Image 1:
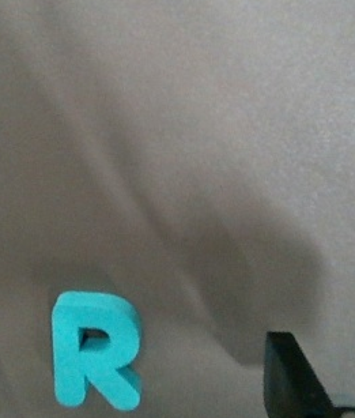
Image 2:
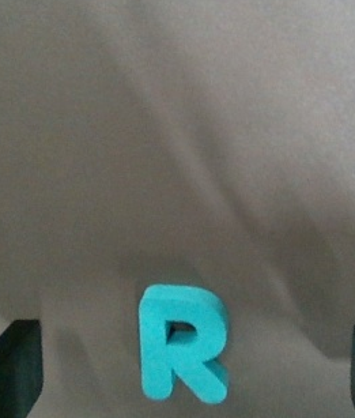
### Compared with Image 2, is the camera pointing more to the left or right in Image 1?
right

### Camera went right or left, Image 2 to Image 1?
right

